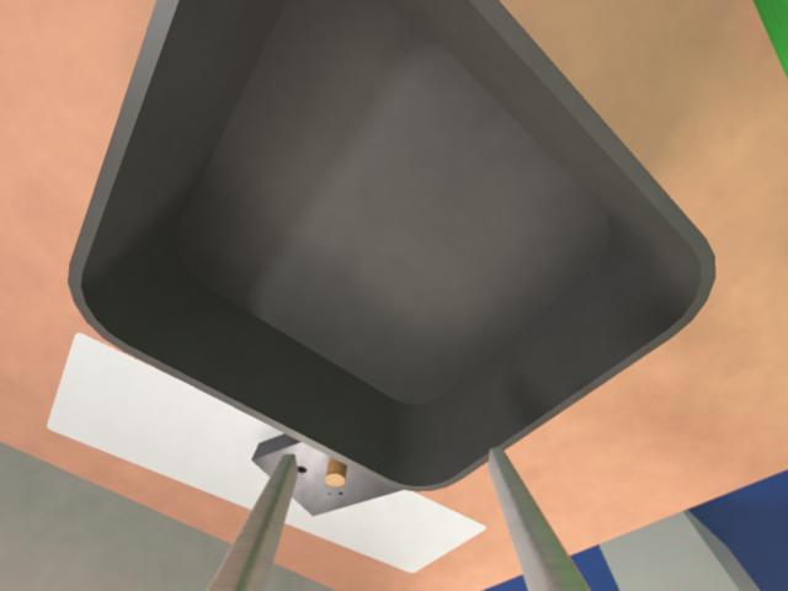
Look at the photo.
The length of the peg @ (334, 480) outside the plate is 0.023 m.
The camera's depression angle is 62 deg.
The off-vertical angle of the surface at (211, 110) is 0 deg.
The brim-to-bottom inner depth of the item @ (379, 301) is 0.111 m.
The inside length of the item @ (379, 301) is 0.357 m.
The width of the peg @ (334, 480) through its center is 0.028 m.
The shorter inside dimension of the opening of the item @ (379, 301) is 0.318 m.
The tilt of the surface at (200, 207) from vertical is 90 deg.
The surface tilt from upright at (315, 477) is 90 deg.
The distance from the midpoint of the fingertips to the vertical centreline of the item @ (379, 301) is 0.014 m.
